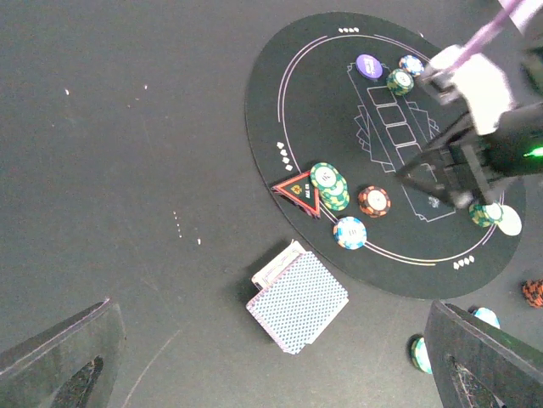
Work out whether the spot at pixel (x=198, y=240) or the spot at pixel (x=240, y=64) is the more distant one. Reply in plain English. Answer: Farther: the spot at pixel (x=240, y=64)
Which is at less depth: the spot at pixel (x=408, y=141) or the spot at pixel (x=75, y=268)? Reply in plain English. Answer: Pretty sure it's the spot at pixel (x=75, y=268).
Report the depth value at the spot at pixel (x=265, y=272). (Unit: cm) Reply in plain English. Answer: About 35.7cm.
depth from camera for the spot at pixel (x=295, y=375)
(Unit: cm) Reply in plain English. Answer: Around 34.4cm.
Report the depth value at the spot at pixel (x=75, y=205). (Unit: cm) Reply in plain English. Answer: 33.7cm or so.
